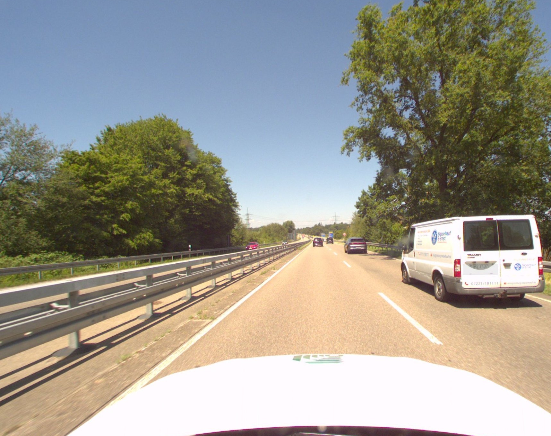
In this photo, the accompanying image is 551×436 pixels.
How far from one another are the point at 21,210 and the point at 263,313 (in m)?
22.4

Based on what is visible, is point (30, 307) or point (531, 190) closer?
point (30, 307)

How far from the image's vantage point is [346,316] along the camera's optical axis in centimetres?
582

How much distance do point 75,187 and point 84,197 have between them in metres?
2.07

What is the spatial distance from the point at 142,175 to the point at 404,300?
3129cm

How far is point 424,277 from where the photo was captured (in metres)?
7.92

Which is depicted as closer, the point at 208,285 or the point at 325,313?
the point at 325,313

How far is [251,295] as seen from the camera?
853cm

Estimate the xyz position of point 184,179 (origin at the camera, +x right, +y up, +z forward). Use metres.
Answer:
(-10.00, 4.18, 37.52)

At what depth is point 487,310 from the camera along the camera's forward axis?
5674 millimetres

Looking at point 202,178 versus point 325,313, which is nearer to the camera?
point 325,313

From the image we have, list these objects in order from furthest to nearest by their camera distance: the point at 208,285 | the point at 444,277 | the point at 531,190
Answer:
the point at 531,190
the point at 208,285
the point at 444,277

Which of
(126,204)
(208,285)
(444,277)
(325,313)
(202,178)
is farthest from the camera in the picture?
(202,178)

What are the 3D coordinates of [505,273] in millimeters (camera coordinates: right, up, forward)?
(4147, -972, 5056)

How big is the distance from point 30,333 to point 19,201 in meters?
23.9

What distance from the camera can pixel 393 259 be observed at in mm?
19178

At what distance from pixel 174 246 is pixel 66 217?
12780 mm

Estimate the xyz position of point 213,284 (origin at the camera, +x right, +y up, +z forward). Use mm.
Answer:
(-1987, -2217, 10710)

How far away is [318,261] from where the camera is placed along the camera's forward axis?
65.8 ft

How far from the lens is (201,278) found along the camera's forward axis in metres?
8.80

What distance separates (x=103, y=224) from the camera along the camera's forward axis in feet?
90.1

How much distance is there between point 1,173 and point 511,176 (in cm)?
3343

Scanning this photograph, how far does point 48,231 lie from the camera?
77.0 feet
